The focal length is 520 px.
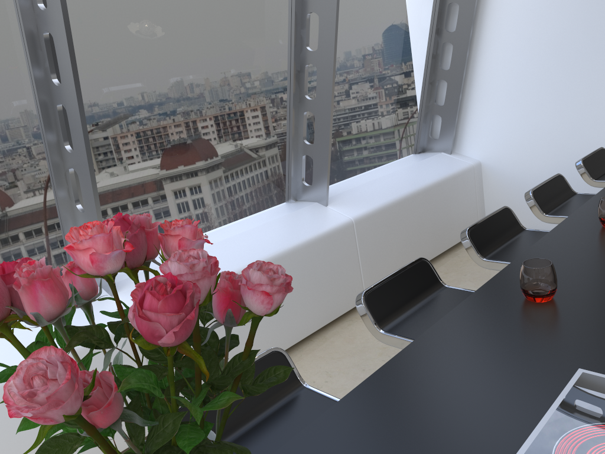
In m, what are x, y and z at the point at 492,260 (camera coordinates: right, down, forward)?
(0.75, 0.13, 2.07)

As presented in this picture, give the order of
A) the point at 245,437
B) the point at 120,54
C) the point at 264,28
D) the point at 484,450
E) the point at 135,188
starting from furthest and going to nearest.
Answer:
the point at 264,28 > the point at 135,188 > the point at 120,54 > the point at 245,437 > the point at 484,450

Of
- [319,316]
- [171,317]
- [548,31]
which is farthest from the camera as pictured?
[548,31]

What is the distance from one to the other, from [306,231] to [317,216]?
222 millimetres

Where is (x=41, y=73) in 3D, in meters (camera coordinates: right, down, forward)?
(-1.12, -0.66, 2.25)

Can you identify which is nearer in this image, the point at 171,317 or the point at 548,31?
the point at 171,317

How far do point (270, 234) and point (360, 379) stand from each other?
99 centimetres

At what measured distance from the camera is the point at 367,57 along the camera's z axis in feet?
12.4

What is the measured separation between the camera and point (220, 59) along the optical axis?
2.89m

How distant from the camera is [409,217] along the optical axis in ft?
12.5

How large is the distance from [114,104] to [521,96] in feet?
9.90

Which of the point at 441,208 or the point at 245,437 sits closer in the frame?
the point at 245,437

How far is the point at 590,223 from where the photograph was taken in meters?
1.95

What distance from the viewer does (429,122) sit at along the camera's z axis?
4.57 meters

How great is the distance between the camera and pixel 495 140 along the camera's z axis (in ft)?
14.1

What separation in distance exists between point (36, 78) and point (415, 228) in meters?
2.64

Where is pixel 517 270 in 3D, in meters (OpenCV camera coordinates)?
(0.69, 0.14, 1.67)

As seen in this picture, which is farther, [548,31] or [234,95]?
[548,31]

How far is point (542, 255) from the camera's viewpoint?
5.74ft

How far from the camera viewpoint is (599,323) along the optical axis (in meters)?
1.29

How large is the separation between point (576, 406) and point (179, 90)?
238 cm

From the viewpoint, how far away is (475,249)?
2115 millimetres

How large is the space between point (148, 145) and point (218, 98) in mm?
498
